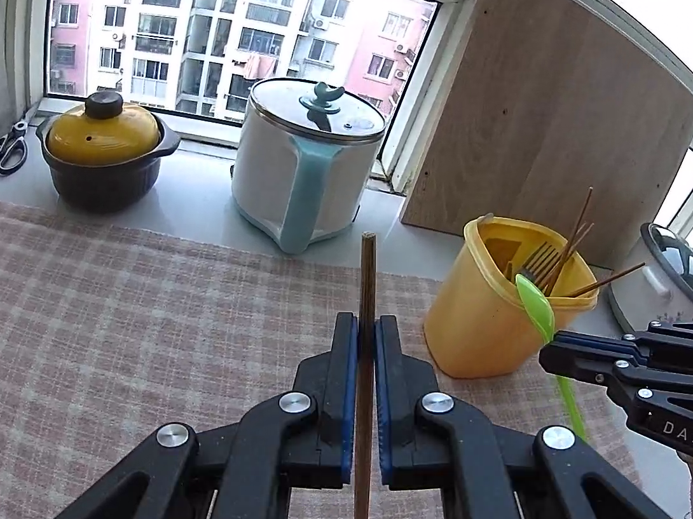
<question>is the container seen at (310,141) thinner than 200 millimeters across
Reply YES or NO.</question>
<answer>YES</answer>
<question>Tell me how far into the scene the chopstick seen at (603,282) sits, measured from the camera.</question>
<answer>333 millimeters</answer>
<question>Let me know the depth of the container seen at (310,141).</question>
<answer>382 millimeters</answer>
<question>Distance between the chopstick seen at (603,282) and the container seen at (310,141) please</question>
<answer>326 millimeters</answer>
